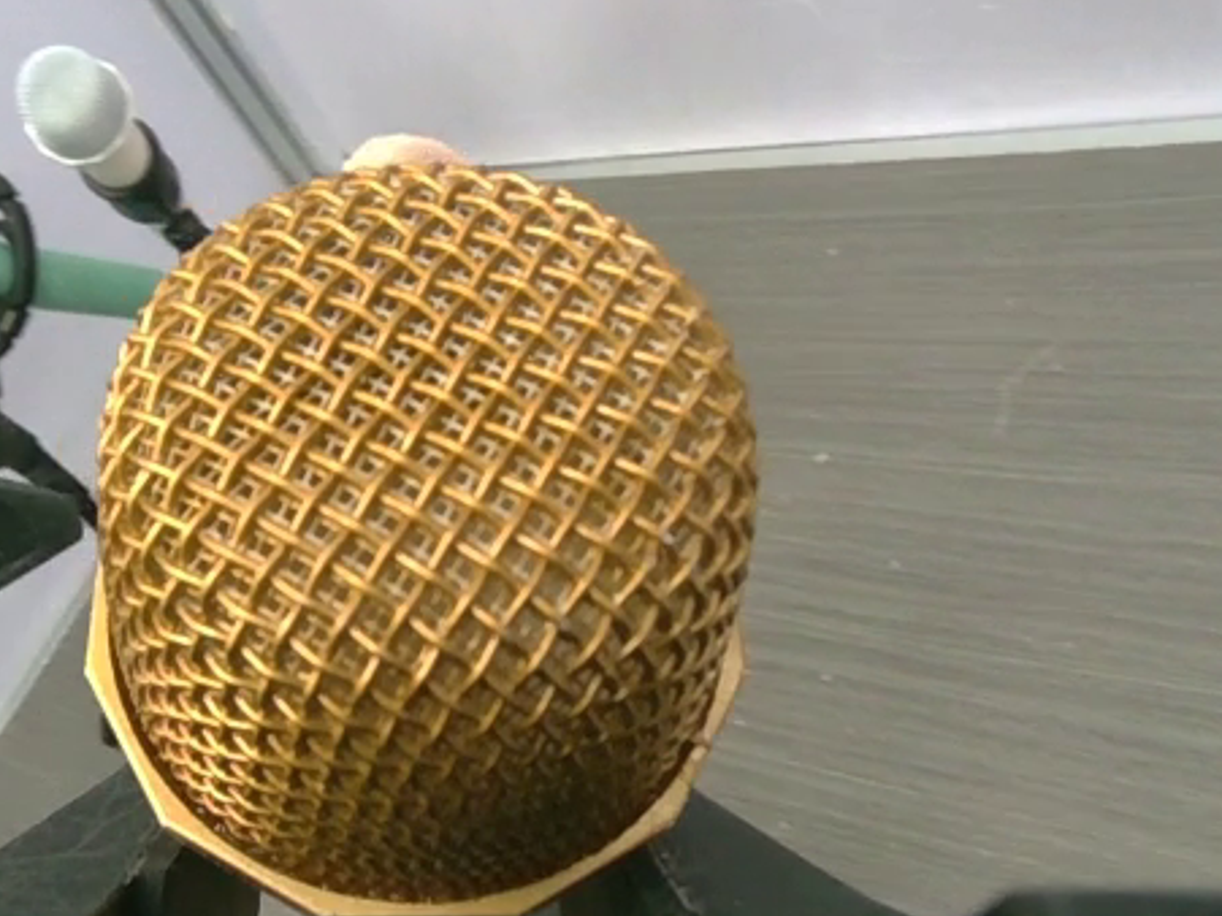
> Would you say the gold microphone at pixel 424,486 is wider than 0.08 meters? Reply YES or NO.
NO
